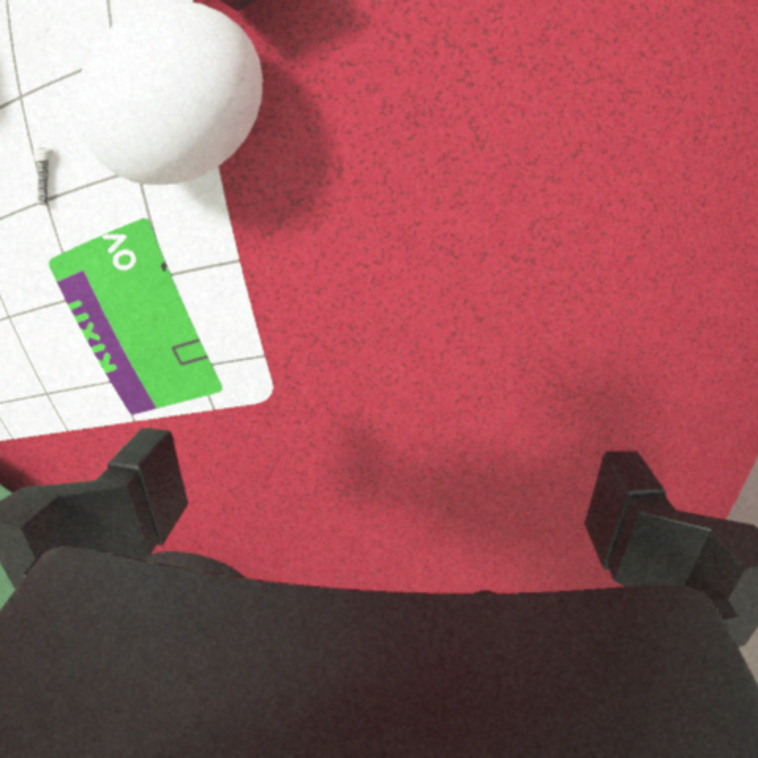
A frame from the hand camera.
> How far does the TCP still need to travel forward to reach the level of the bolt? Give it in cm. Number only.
5.5
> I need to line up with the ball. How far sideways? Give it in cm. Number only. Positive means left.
5.1
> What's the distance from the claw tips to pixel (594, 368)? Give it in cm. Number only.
15.9
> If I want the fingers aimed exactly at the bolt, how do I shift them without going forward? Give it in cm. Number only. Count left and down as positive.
13.4, -8.7
